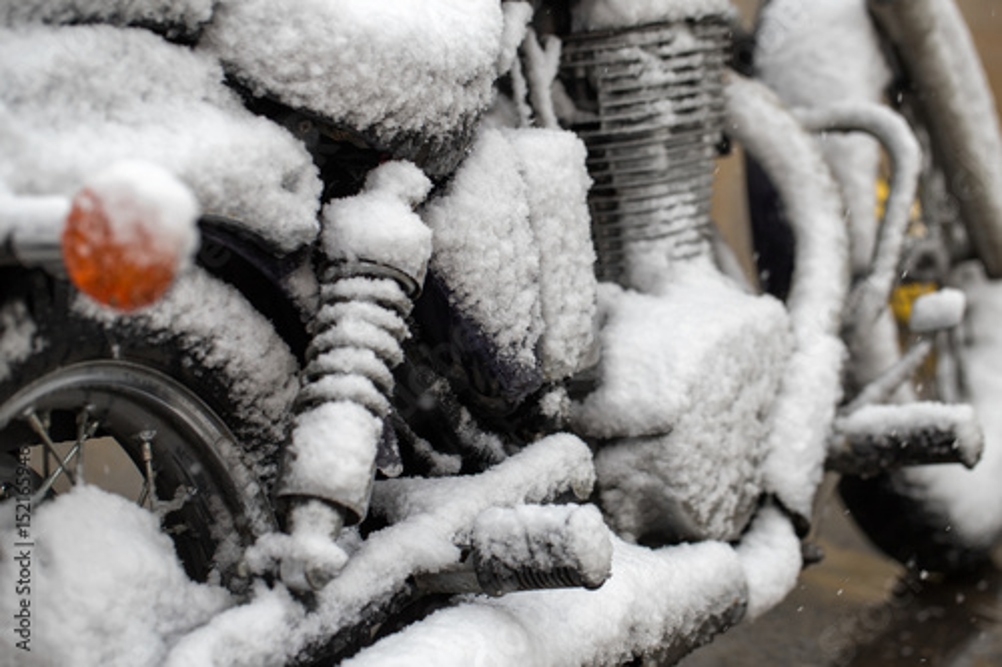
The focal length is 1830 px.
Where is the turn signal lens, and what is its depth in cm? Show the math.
Pixel: (129, 235)
Edge pixels: (97, 301), (161, 171)
Span in pixels = √((161 − 97)² + (301 − 171)²) = 145 px
Actual span ≈ 7.7 cm
Depth = focal length × actual span / span in pixels = 1830 × 7.7 / 145 = 97.2 cm
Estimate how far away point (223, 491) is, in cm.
125.6
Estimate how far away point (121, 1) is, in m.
1.146
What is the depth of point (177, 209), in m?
0.967
